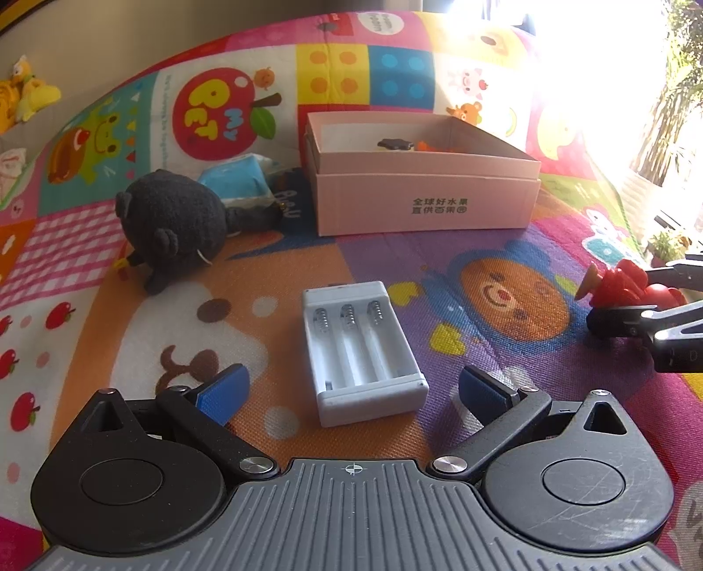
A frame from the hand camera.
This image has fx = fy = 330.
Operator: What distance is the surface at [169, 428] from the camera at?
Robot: Roughly 8.2 cm.
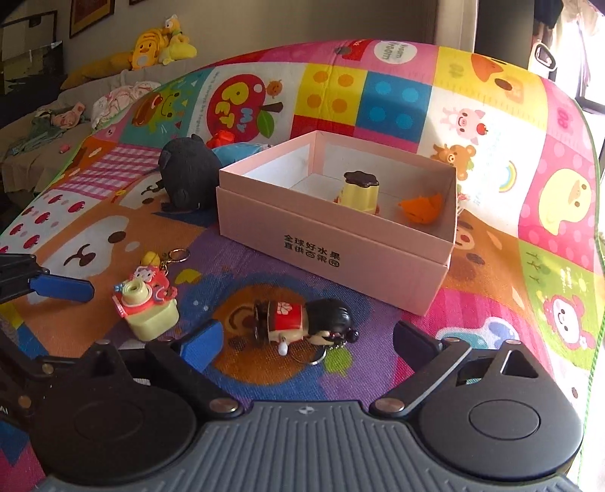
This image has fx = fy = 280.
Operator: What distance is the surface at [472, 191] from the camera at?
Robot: Roughly 37.7 cm.
